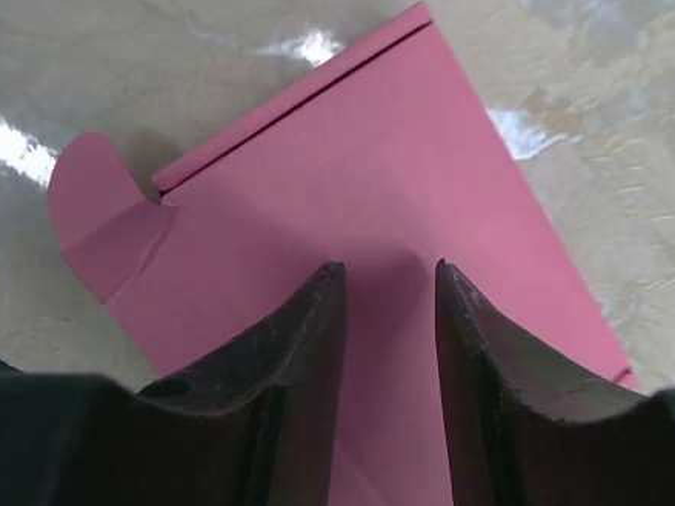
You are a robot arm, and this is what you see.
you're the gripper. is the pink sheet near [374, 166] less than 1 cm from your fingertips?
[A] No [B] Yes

[A] No

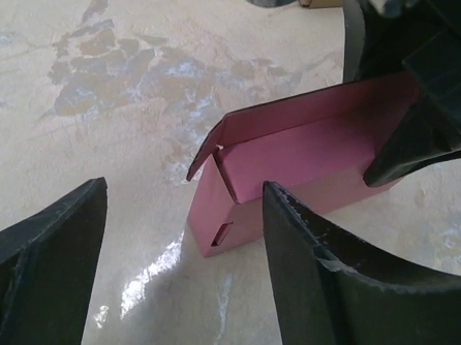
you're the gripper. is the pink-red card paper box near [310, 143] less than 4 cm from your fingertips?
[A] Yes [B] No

[B] No

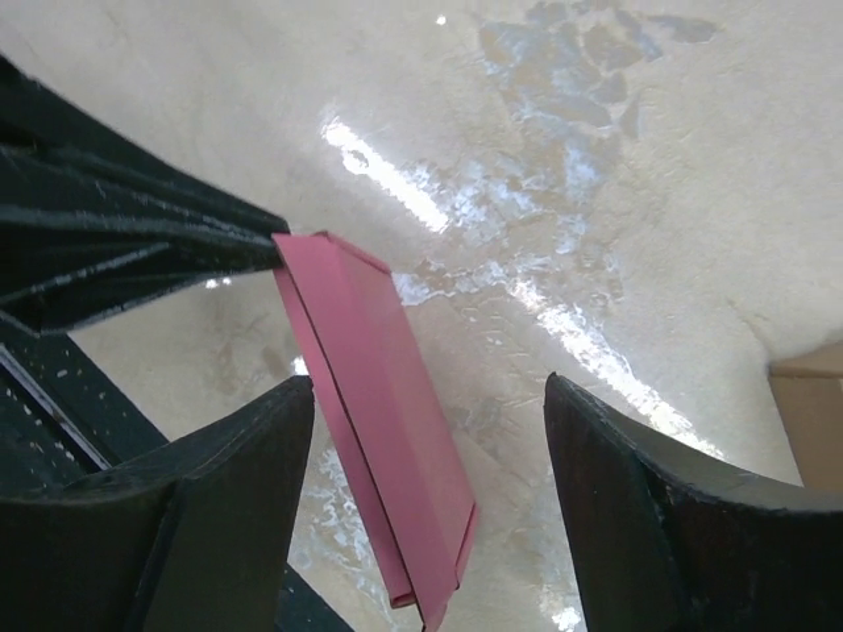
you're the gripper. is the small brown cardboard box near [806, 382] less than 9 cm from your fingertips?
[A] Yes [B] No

[B] No

